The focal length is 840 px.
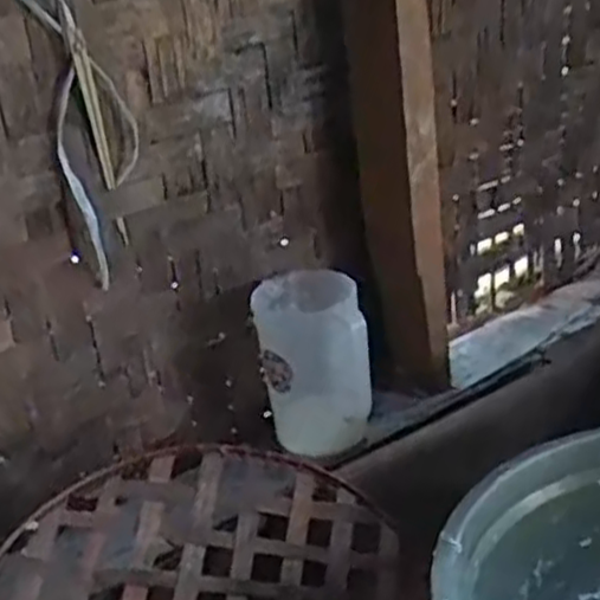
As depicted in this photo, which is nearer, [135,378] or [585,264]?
[135,378]

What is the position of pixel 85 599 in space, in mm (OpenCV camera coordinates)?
(-163, 228, 651)

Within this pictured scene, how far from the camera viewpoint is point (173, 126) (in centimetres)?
78.2

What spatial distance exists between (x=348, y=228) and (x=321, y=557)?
368mm

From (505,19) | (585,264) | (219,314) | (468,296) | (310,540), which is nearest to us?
(310,540)

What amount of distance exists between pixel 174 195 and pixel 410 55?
265mm

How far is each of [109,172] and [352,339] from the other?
0.274 m

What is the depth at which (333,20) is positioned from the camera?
826 millimetres

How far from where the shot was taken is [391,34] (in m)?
0.811

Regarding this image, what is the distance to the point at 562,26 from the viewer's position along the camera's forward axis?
113.3 cm

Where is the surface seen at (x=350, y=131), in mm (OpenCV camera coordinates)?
(54, -178, 891)

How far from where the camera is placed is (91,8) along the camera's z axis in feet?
2.354

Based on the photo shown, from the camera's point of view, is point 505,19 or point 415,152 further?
point 505,19

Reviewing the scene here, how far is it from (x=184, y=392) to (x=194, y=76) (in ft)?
1.095

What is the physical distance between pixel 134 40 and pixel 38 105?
0.336 ft

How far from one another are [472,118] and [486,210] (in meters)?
0.137

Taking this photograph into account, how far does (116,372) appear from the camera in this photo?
83.2cm

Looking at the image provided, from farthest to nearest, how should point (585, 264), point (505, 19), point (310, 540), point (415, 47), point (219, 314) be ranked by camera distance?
point (585, 264) → point (505, 19) → point (219, 314) → point (415, 47) → point (310, 540)

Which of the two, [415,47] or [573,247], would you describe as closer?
[415,47]

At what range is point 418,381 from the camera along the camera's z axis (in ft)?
3.189

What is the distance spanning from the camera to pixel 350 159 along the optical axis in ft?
2.973

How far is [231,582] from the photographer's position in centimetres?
67.5

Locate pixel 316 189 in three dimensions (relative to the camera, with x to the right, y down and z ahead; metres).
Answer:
(0.018, -0.119, 0.911)
